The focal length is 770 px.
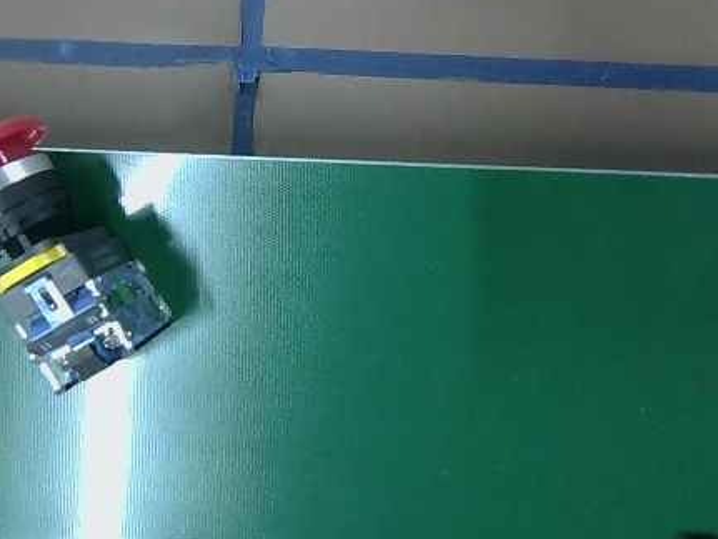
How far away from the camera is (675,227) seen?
243 millimetres

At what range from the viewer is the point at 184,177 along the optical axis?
0.26 metres

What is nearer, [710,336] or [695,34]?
[710,336]

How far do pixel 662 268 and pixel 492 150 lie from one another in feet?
0.31

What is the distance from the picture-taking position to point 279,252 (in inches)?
10.13

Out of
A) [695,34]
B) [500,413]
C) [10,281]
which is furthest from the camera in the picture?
[695,34]

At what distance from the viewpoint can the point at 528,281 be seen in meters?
0.25

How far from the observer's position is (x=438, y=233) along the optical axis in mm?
251

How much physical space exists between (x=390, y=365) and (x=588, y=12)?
163mm

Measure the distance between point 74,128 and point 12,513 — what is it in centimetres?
15.6

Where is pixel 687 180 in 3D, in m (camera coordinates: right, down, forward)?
(0.103, -0.028, 0.241)

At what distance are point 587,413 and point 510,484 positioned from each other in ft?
0.11

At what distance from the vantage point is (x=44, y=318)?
9.17 inches

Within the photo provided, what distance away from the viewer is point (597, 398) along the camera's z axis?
24.9cm

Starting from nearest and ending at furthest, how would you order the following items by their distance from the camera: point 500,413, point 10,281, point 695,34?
point 10,281, point 500,413, point 695,34

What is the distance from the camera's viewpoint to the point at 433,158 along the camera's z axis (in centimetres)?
31.5

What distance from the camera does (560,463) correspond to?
25.2 cm

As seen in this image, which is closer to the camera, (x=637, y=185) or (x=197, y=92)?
(x=637, y=185)

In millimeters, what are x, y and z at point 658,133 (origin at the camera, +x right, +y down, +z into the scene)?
(119, -54, 306)

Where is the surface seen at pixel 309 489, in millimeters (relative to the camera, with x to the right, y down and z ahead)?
(-17, 74, 261)

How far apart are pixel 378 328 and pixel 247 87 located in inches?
4.98
